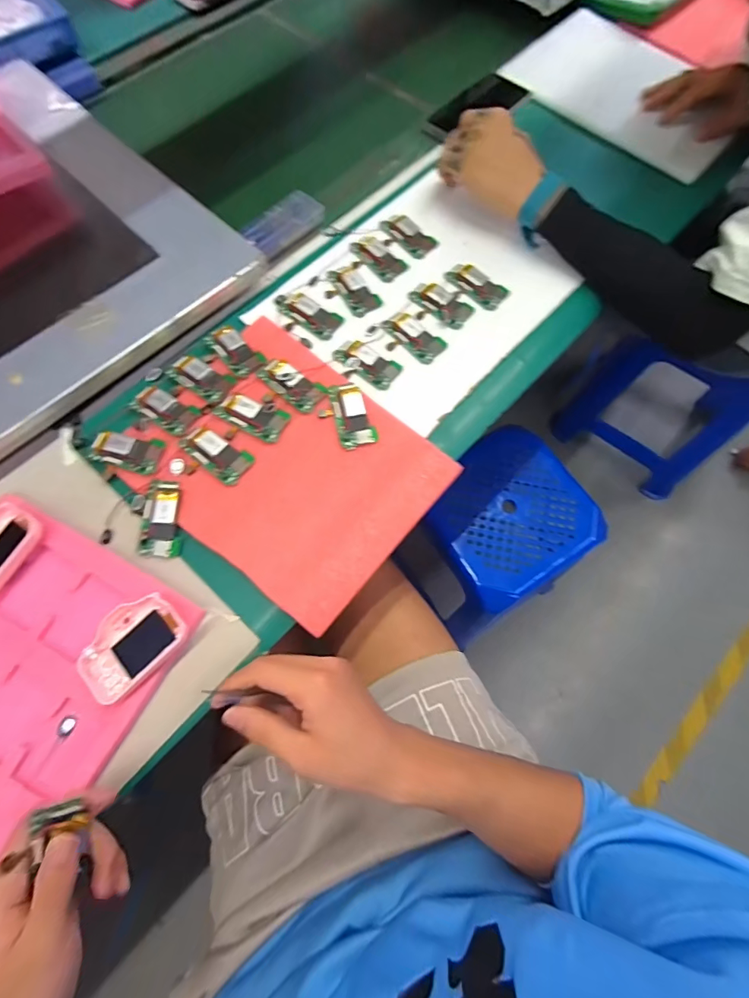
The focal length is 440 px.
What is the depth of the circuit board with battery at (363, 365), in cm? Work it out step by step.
Endpoints: (338, 348), (393, 382)
Actual size ≈ 7.0 cm
Apparent size = √((393 − 338)² + (382 − 348)²) = 65 px
Distance from the camera = focal length × actual size / apparent size = 440 × 7.0 / 65 = 47.4 cm
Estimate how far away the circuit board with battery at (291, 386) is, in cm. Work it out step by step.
Endpoints: (264, 366), (318, 404)
Actual size ≈ 6.9 cm
Apparent size = √((318 − 264)² + (404 − 366)²) = 66 px
Distance from the camera = focal length × actual size / apparent size = 440 × 6.9 / 66 = 46.0 cm
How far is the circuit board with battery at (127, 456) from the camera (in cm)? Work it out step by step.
Endpoints: (91, 445), (160, 460)
Actual size ≈ 7.0 cm
Apparent size = √((160 − 91)² + (460 − 445)²) = 71 px
Distance from the camera = focal length × actual size / apparent size = 440 × 7.0 / 71 = 43.4 cm
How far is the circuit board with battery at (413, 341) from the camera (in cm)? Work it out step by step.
Endpoints: (383, 320), (440, 354)
Actual size ≈ 7.4 cm
Apparent size = √((440 − 383)² + (354 − 320)²) = 66 px
Distance from the camera = focal length × actual size / apparent size = 440 × 7.4 / 66 = 49.3 cm
